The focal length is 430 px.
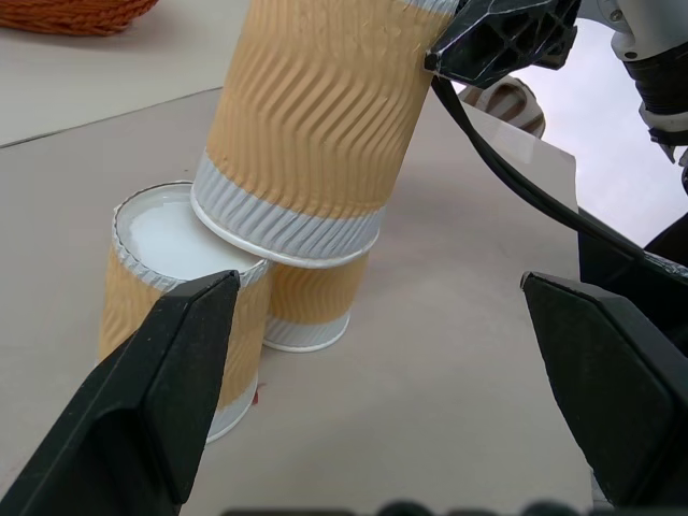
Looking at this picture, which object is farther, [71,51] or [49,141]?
[71,51]

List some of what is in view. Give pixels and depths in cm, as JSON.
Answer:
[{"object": "three-cup arrangement", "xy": [282, 205], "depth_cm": 13.8}]

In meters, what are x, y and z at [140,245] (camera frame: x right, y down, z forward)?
(-0.063, -0.003, 0.131)

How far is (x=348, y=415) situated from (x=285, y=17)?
0.534 feet

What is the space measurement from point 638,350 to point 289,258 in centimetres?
10.6

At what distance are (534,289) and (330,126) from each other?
72 mm

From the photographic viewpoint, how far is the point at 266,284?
6.04 inches

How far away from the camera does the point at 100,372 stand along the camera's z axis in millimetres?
64

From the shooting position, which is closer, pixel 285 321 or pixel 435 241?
pixel 285 321

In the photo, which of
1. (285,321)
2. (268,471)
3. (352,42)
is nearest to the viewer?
(352,42)

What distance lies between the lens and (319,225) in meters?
0.144

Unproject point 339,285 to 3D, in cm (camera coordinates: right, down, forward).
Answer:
(-0.2, 1.4, 20.1)

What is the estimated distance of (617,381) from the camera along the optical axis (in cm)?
6.8

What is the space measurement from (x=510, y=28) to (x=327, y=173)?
0.230ft

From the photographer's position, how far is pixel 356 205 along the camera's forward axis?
14.7 centimetres

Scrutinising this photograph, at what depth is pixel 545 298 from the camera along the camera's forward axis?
0.090 m

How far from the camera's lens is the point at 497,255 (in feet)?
1.139

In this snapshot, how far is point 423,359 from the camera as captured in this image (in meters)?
0.238
